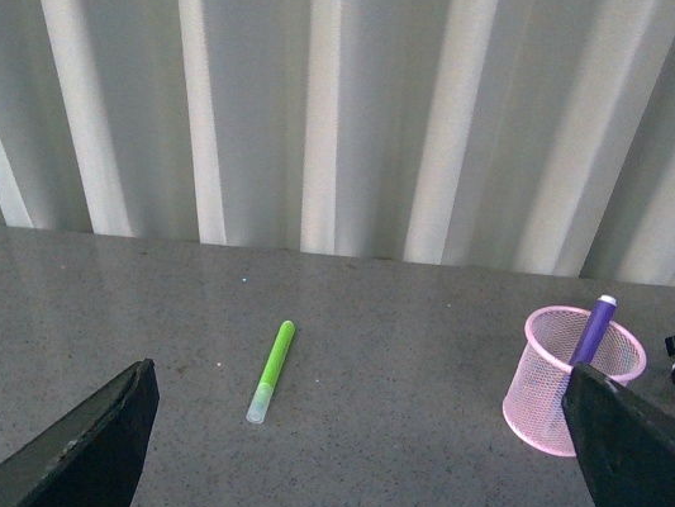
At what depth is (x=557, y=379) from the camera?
394 millimetres

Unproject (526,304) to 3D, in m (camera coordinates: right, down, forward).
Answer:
(0.231, 0.063, 0.629)

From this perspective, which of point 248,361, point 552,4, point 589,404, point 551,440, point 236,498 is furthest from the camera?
point 552,4

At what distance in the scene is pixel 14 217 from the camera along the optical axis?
2.315 feet

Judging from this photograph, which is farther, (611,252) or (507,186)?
(611,252)

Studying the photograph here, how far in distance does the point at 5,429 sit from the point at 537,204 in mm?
643

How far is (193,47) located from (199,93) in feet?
0.162

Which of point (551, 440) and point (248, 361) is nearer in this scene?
point (551, 440)

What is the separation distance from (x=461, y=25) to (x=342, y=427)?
0.424 metres

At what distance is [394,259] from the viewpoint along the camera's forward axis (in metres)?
0.733

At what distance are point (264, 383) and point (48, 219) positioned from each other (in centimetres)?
48.0

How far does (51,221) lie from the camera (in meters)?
0.727

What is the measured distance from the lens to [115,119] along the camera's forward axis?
2.052 ft

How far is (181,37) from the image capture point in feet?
1.894

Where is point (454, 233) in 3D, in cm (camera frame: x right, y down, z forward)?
(15.3, -2.5, 67.8)

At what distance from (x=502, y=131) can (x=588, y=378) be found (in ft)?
1.907

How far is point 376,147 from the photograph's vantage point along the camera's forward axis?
635 mm

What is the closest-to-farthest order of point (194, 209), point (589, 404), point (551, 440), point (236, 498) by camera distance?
point (589, 404)
point (236, 498)
point (551, 440)
point (194, 209)

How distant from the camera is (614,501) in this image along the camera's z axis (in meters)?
0.086

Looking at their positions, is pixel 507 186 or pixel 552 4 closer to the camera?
pixel 552 4

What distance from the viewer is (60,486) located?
64 millimetres

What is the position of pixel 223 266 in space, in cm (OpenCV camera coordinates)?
(-14.9, 1.8, 65.5)

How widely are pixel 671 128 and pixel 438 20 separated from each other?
0.314 metres
